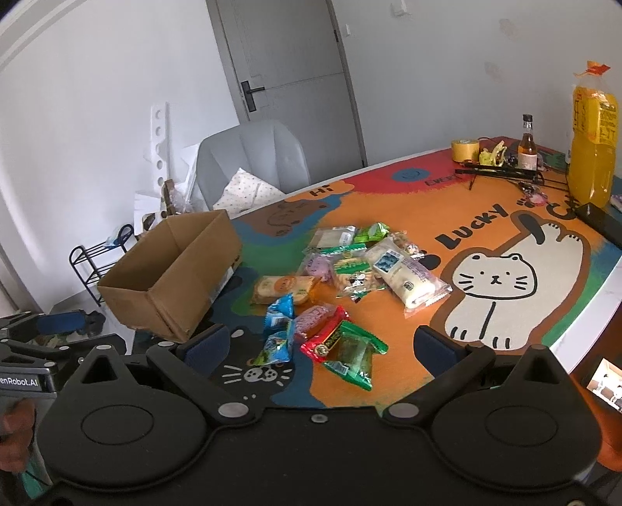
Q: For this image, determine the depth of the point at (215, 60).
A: about 1.58 metres
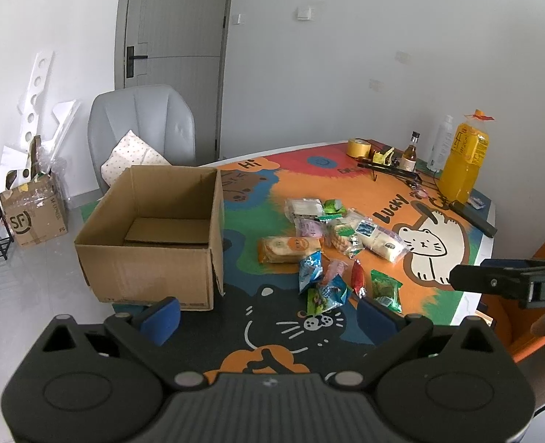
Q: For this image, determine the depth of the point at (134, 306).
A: about 0.30 metres
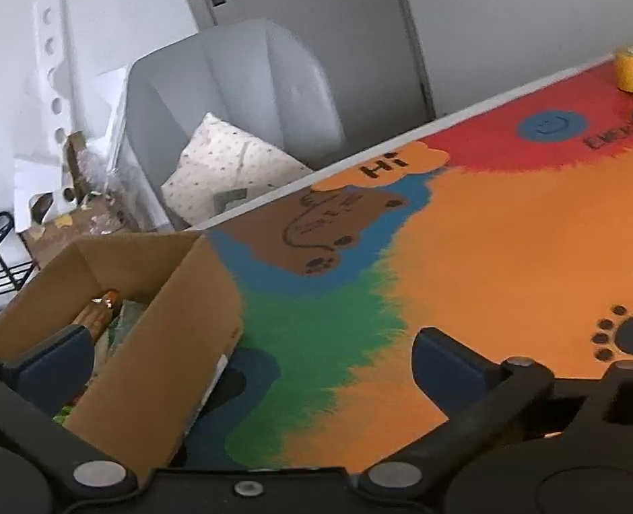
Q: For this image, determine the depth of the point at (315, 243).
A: about 0.52 metres
